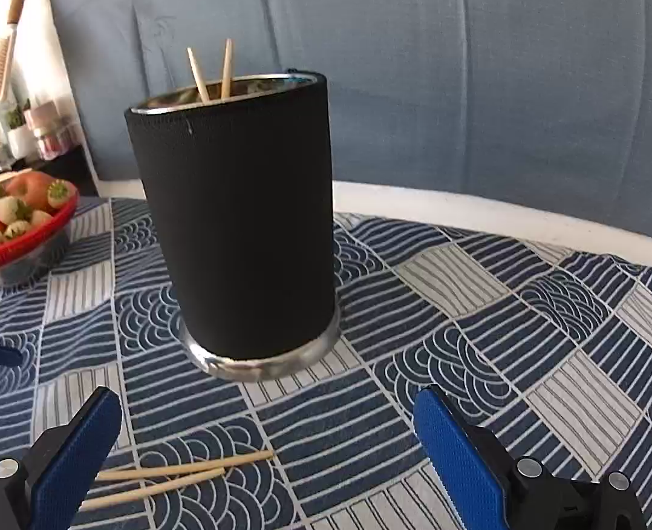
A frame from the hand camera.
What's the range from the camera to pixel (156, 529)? Around 135 mm.
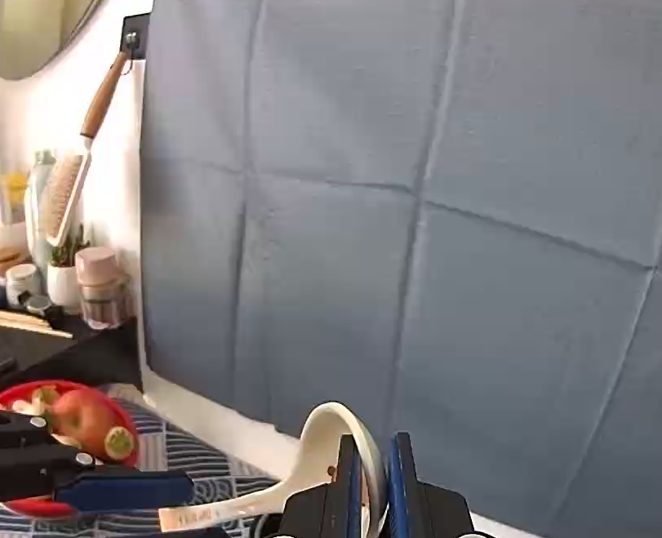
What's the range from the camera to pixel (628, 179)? Around 337 mm.
